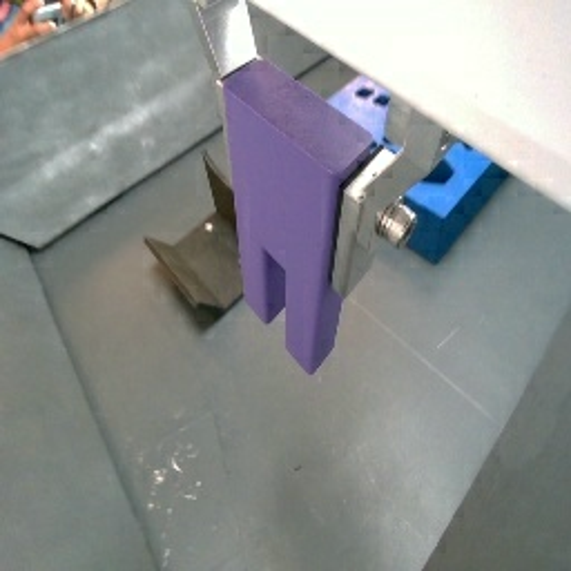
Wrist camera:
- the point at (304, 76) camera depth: 67.4 centimetres.
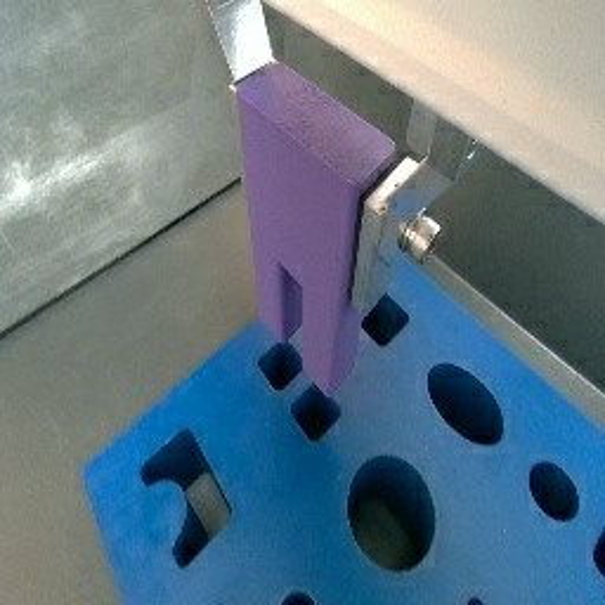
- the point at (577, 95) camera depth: 5.9 centimetres.
